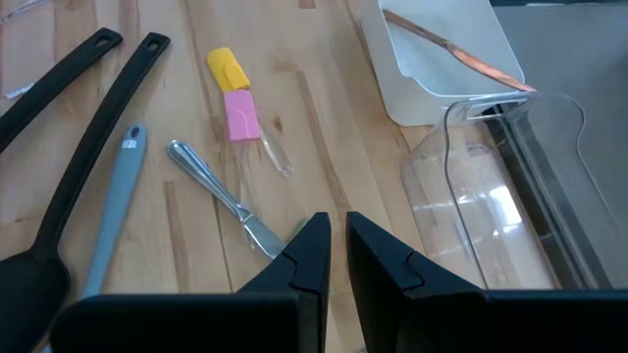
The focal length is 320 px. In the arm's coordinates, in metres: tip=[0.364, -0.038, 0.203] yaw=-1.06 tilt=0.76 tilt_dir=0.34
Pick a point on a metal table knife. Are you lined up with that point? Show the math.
Metal table knife: pixel (221, 198)
Spot straight below the gripper: (287, 275)
Gap right in the image ≈ -0.068 m
Gap up in the image ≈ 0.071 m
Image right, in the arm's axes = (cos(yaw), sin(yaw)) = (cos(-1.06), sin(-1.06)) = (0.489, -0.872)
Image up, in the arm's axes = (-sin(yaw), cos(yaw)) = (0.872, 0.489)
Move = gap right · image right + gap up · image up = -0.068 · (0.489, -0.872) + 0.071 · (0.872, 0.489) = (0.029, 0.094) m
New position = tip + move = (0.364, -0.038) + (0.029, 0.094) = (0.393, 0.056) m
Distance to move = √(0.029² + 0.094²) = 0.098 m
Lined up (within 0.02 m)? 0.098 ≥ 0.02, so no
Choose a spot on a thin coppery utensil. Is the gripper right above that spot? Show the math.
Thin coppery utensil: pixel (453, 49)
Spot straight below the gripper: (287, 275)
Gap right in the image ≈ 0.191 m
Gap up in the image ≈ 0.261 m
Image right, in the arm's axes = (cos(yaw), sin(yaw)) = (cos(-1.06), sin(-1.06)) = (0.489, -0.872)
Image up, in the arm's axes = (-sin(yaw), cos(yaw)) = (0.872, 0.489)
Move = gap right · image right + gap up · image up = 0.191 · (0.489, -0.872) + 0.261 · (0.872, 0.489) = (0.321, -0.039) m
New position = tip + move = (0.364, -0.038) + (0.321, -0.039) = (0.685, -0.077) m
Distance to move = √(0.321² + (-0.039)²) = 0.323 m
Lined up (within 0.02 m)? 0.323 ≥ 0.02, so no
